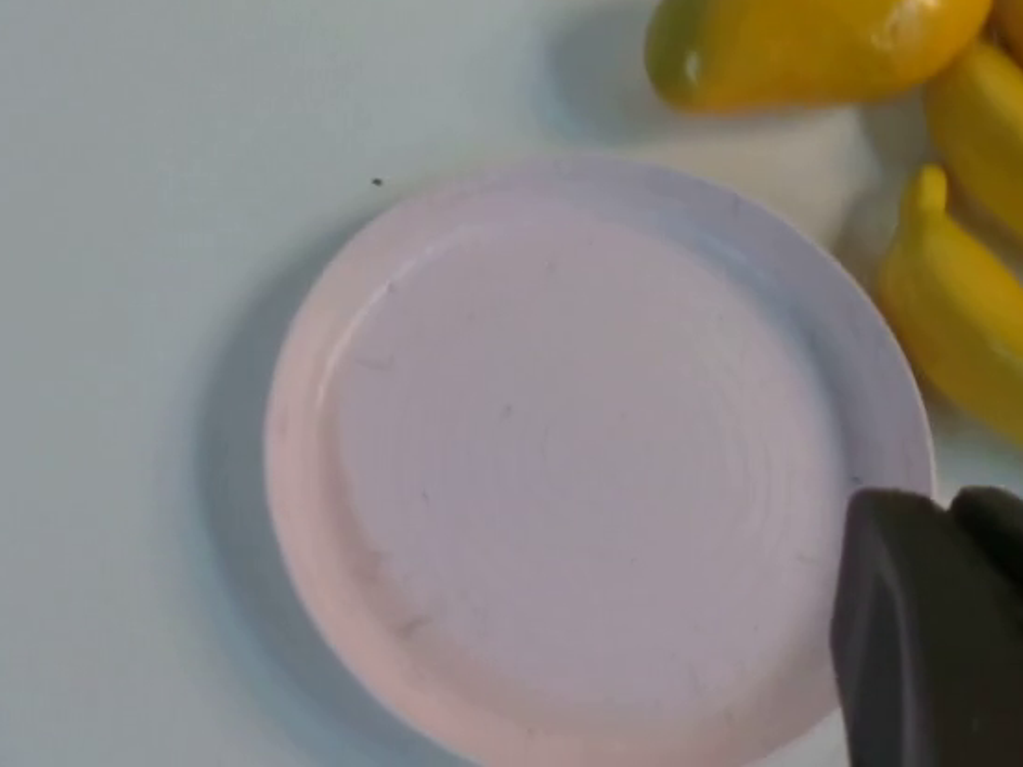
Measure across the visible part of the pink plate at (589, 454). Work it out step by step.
True span ≈ 18.8 cm
Edge pixels: (264, 460), (932, 460)
Span in the image = 932 − 264 = 668 px
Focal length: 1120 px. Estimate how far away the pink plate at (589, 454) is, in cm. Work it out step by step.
Depth = focal length × true span / span in the image = 1120 × 18.8 / 668 = 31.5 cm
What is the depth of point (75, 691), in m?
0.29
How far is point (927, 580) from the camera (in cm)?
9.1
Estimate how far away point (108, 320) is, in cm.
32.7
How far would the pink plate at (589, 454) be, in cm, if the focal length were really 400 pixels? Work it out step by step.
Depth = focal length × true span / span in the image = 400 × 18.8 / 668 = 11.3 cm
